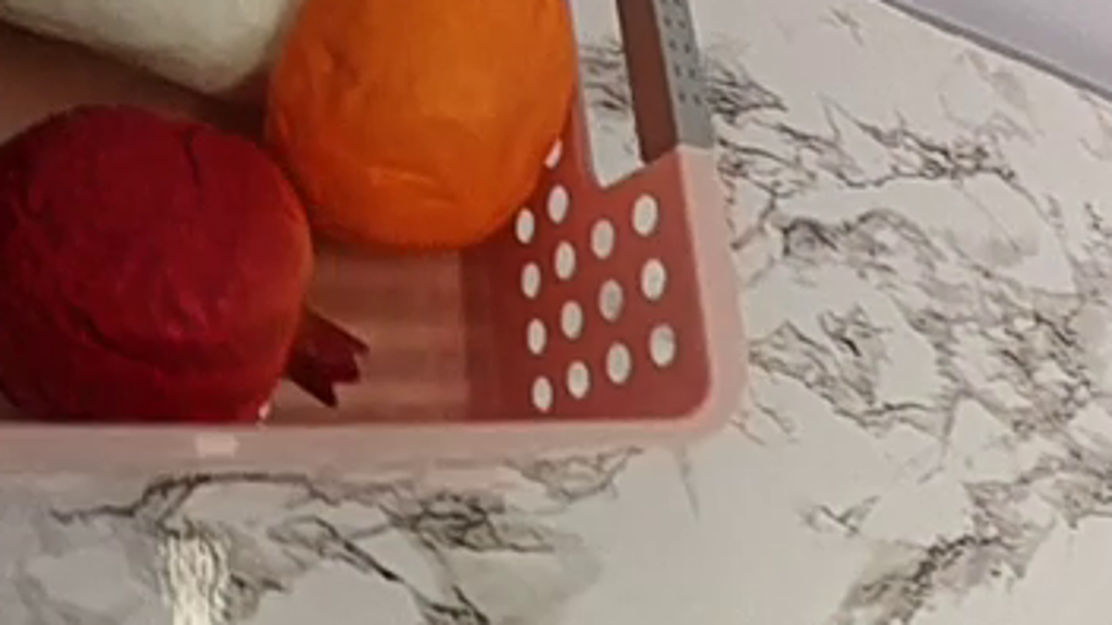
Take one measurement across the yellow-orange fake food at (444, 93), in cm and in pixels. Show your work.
Real size ≈ 6.2 cm
Endpoints: (295, 25), (551, 143)
Size in the image = √((551 - 295)² + (143 - 25)²) = 282 px
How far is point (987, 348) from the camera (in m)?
0.394
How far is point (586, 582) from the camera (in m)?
0.279
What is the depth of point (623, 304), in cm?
23.6
